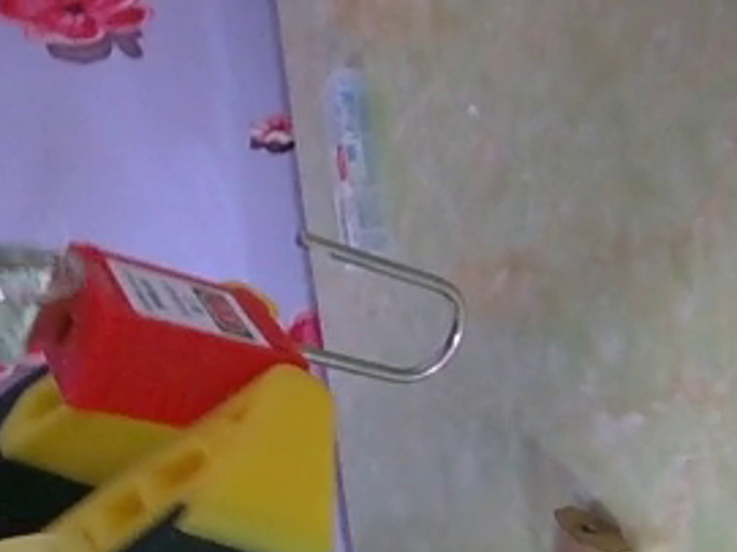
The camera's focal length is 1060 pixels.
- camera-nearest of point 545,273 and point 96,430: point 96,430
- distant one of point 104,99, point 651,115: point 104,99
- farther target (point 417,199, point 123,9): point 123,9
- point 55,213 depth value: 87cm
